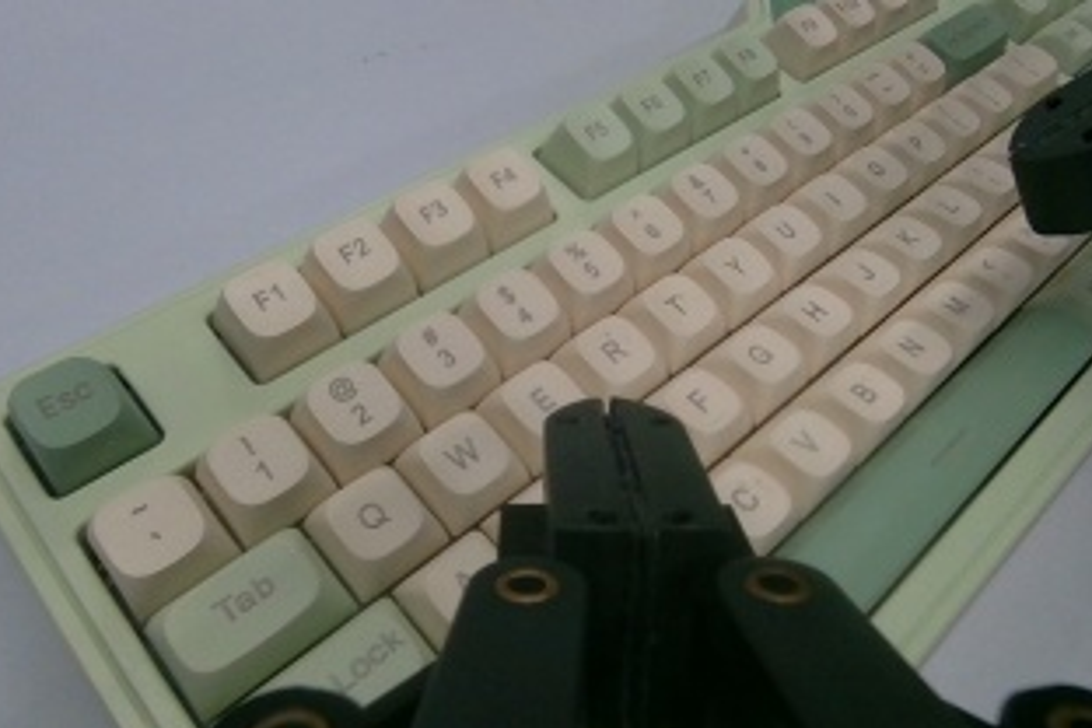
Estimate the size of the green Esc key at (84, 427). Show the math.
Actual span ≈ 1.9 cm
Endpoints: (50, 367), (107, 468)
Span in pixels = √((107 - 50)² + (468 - 367)²) = 116 px
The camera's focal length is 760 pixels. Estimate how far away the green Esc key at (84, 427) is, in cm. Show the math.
Depth = focal length × actual span / span in pixels = 760 × 1.9 / 116 = 12.4 cm
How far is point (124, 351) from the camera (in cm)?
14.0
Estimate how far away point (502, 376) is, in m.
0.148
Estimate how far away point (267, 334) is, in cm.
13.7
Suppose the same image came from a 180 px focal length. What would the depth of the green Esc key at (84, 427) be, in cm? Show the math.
Depth = focal length × actual span / span in pixels = 180 × 1.9 / 116 = 2.9 cm
